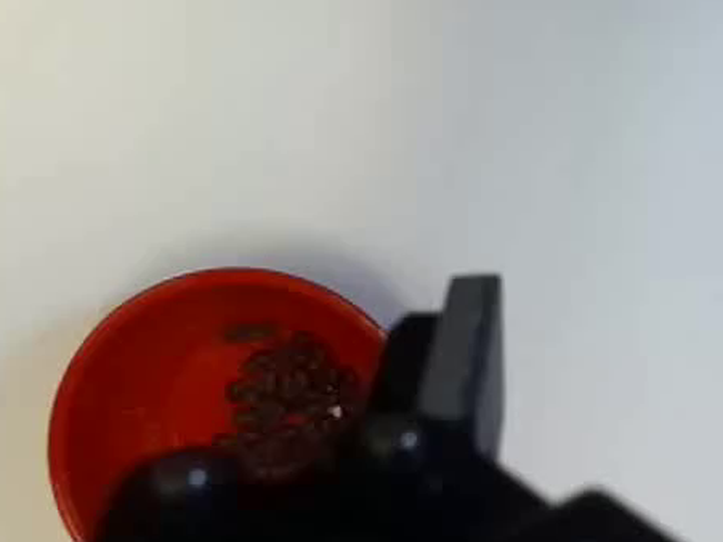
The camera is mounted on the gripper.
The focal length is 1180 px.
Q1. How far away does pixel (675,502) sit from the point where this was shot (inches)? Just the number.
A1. 22.3

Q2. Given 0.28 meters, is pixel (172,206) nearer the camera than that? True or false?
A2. false

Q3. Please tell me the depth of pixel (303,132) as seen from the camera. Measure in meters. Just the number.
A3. 0.567

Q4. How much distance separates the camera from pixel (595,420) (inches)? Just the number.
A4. 22.3

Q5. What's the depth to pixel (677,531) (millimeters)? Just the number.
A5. 570

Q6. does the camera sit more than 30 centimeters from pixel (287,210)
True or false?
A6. true

